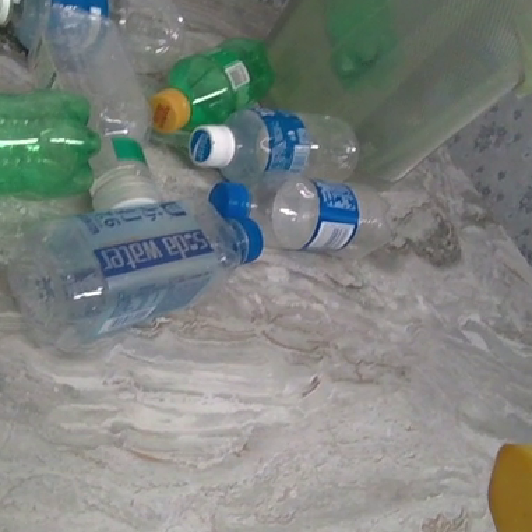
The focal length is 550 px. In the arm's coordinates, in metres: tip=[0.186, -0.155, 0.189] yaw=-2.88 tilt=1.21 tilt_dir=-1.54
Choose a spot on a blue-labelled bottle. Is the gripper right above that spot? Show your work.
Blue-labelled bottle: at (130, 266)
Going straight down, the gripper lands: below the image
Error right in the image ~ 0.024 m
Error up in the image ~ 0.146 m
Image right, in the arm's axes = (cos(yaw), sin(yaw)) = (cos(-2.88), sin(-2.88)) = (-0.966, -0.259)
Image up, in the arm's axes = (-sin(yaw), cos(yaw)) = (0.259, -0.966)
Move = error right * image right + error up * image up = 0.024 * (-0.966, -0.259) + 0.146 * (0.259, -0.966) = (0.015, -0.147) m
New position = tip + move = (0.186, -0.155) + (0.015, -0.147) = (0.201, -0.302) m
Distance to move = sqrt(0.015**2 + (-0.147)**2) = 0.148 m
Lined up (within 0.02 m)? 0.148 >= 0.02, so no
